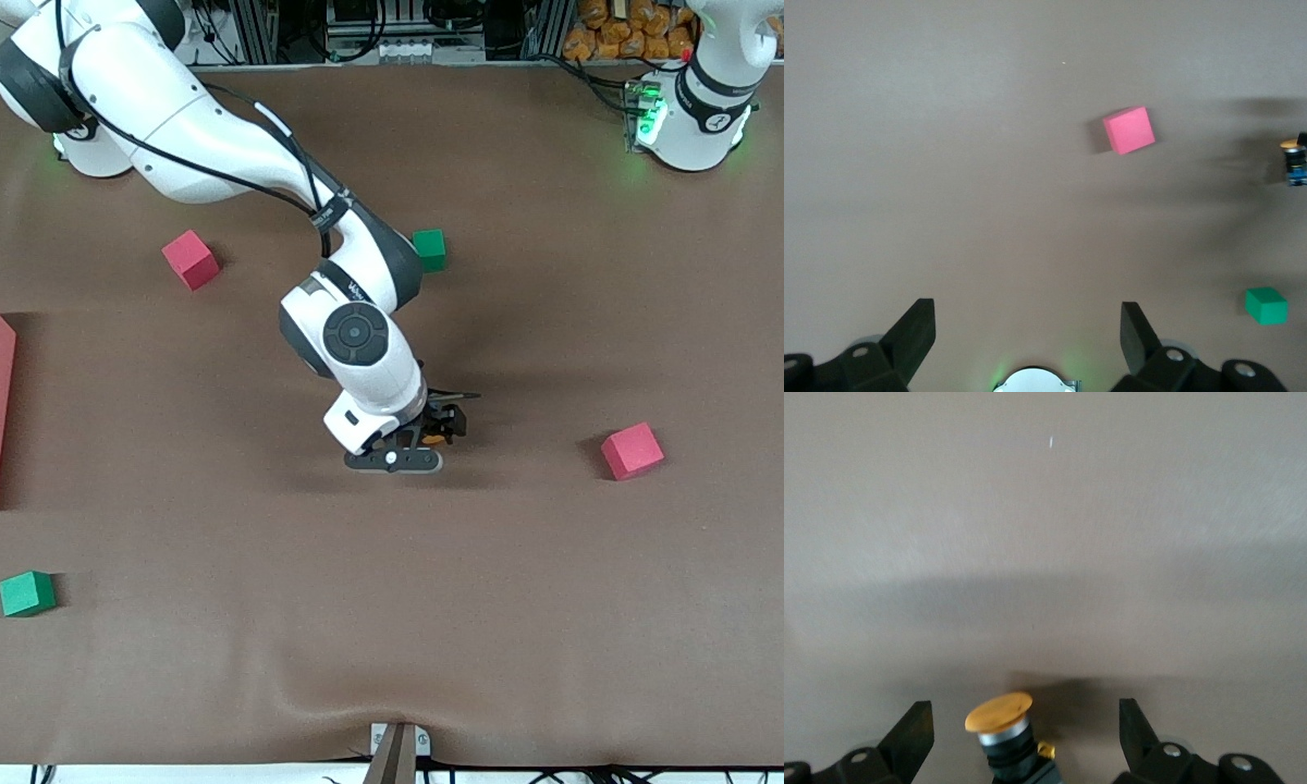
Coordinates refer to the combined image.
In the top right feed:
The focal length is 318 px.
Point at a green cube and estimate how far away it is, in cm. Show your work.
Location: (1265, 305)
Endpoints: (1266, 286), (1266, 325)
Size in the image = 325 - 286 = 39 px
Real size: about 7.4 cm
Depth = focal length * real size / size in the image = 318 * 7.4 / 39 = 60.3 cm
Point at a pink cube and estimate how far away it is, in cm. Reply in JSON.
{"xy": [1127, 128], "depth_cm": 49.8}
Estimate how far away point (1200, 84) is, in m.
0.53
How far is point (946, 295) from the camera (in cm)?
65.2
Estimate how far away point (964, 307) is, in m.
0.66
